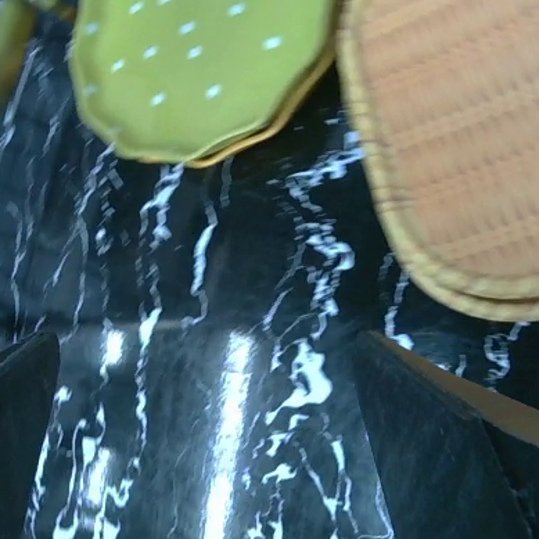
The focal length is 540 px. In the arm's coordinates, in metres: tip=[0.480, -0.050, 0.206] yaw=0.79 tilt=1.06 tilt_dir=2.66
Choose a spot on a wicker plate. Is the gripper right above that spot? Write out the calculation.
Wicker plate: at (492, 51)
Where the gripper would land: (364, 339)
Offset right in the image ≈ 0.078 m
Offset up in the image ≈ 0.143 m
Image right, in the arm's axes = (cos(yaw), sin(yaw)) = (cos(0.79), sin(0.79)) = (0.704, 0.710)
Image up, in the arm's axes = (-sin(yaw), cos(yaw)) = (-0.710, 0.704)
Move = offset right * image right + offset up * image up = 0.078 * (0.704, 0.710) + 0.143 * (-0.710, 0.704) = (-0.047, 0.156) m
Goal = tip + move = (0.480, -0.050) + (-0.047, 0.156) = (0.433, 0.106) m
Distance to move = sqrt((-0.047)^2 + 0.156^2) = 0.163 m
Lined up (within 0.02 m)? 0.163 >= 0.02, so no
